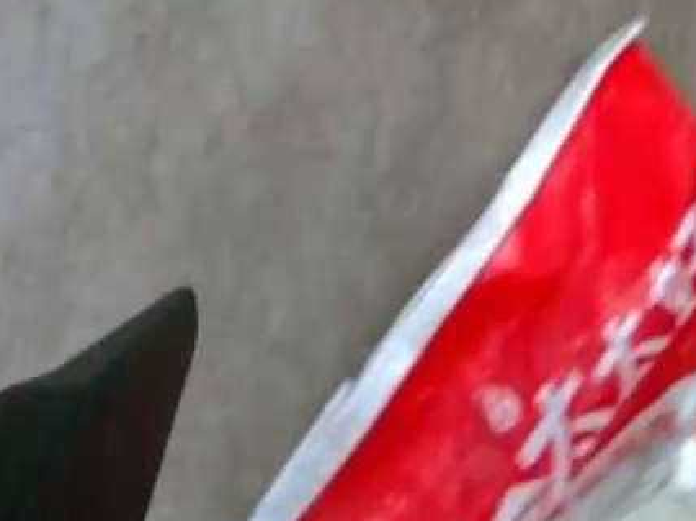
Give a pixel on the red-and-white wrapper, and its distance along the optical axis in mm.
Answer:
(554,436), 197 mm

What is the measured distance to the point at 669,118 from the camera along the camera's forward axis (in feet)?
0.644

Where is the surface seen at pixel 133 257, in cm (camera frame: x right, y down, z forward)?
(-5.9, -0.1, 23.6)

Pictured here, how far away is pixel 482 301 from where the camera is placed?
0.202m

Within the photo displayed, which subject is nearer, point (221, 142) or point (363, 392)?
point (363, 392)

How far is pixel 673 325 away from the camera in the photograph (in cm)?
19.1

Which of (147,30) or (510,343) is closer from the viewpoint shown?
(510,343)

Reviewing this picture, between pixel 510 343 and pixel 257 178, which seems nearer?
pixel 510 343

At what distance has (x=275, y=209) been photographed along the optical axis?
230 mm

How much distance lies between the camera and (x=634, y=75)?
201 millimetres

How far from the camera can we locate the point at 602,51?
204 mm

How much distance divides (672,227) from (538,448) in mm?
53

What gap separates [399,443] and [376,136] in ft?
0.211

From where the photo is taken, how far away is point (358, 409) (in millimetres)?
204

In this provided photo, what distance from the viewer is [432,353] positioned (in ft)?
0.669

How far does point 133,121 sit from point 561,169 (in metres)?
0.122

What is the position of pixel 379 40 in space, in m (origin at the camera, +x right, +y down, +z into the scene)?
(0.010, -0.047, 0.228)

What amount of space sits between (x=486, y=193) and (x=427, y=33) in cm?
3.8
